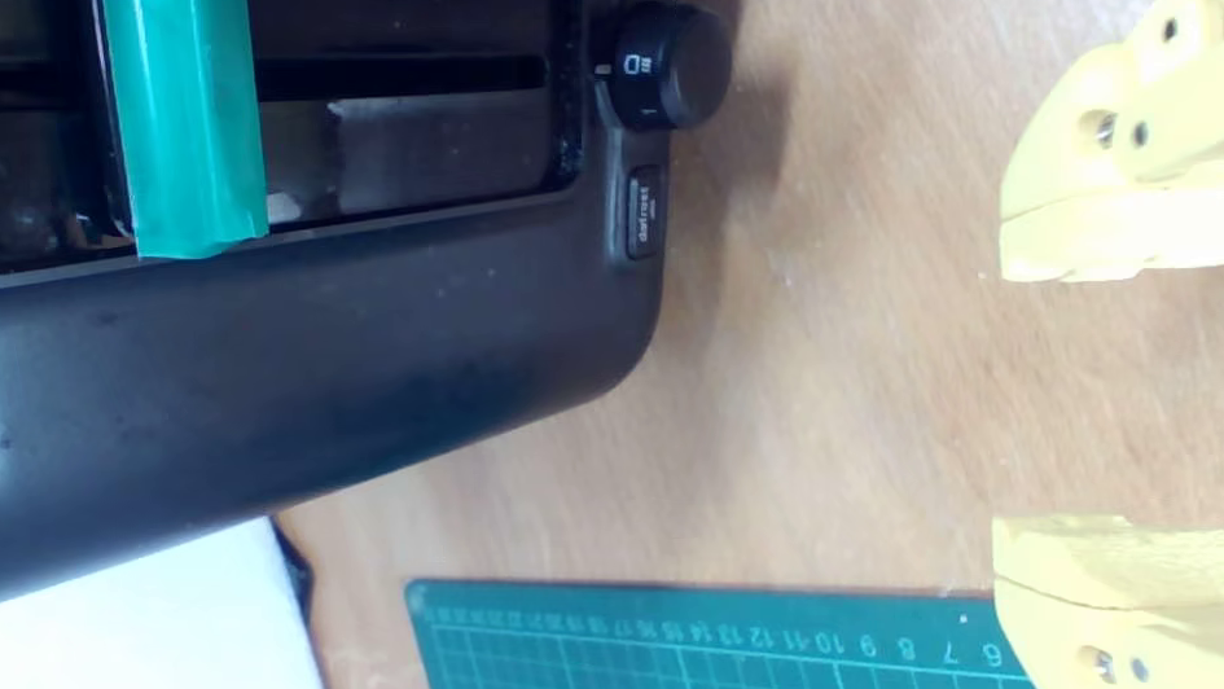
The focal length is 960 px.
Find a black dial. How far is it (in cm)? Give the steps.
Location: (667, 64)
Edge pixels: (612, 64), (729, 72)
Apparent size = sqrt((729 - 612)^2 + (72 - 64)^2) = 117 px
True size ≈ 3.5 cm
Distance = focal length * true size / apparent size = 960 * 3.5 / 117 = 28.7 cm
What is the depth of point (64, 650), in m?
0.544
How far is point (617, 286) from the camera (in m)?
0.305
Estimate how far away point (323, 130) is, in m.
0.223
